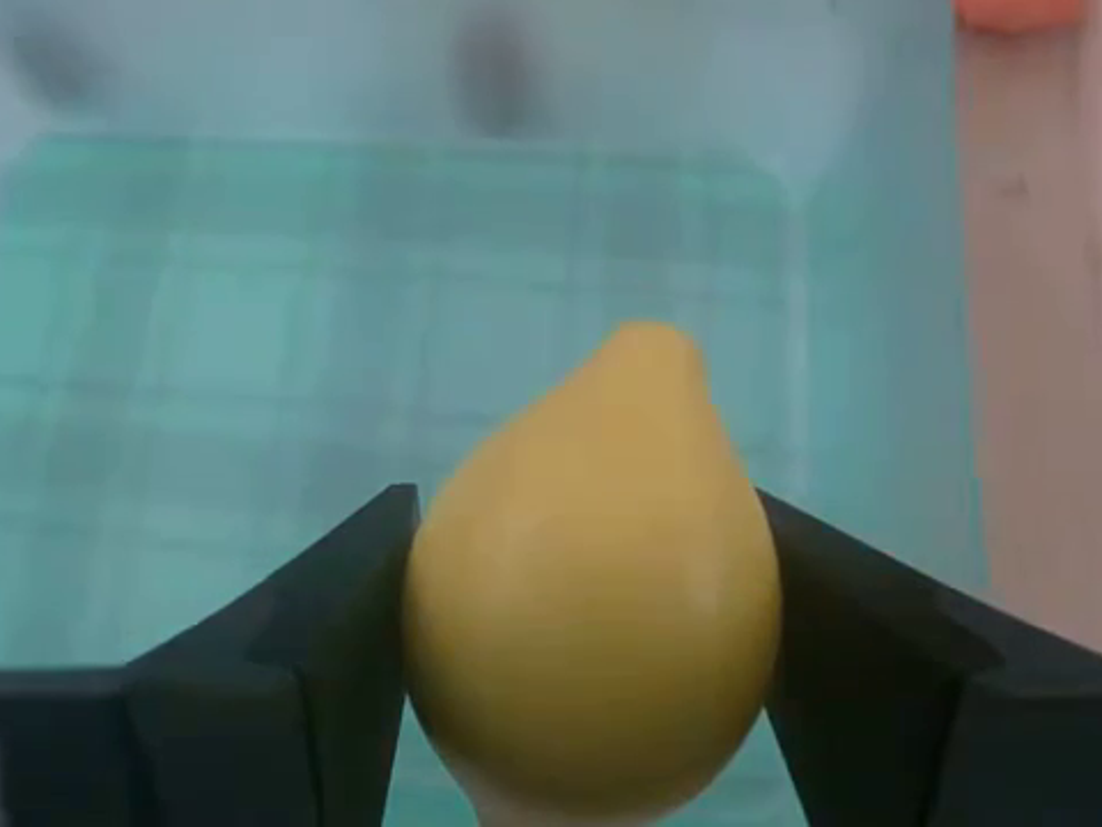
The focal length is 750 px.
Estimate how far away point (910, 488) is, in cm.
18.3
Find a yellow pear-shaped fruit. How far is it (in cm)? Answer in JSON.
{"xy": [595, 596], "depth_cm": 7.3}
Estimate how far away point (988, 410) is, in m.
0.187
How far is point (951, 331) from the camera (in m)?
0.193
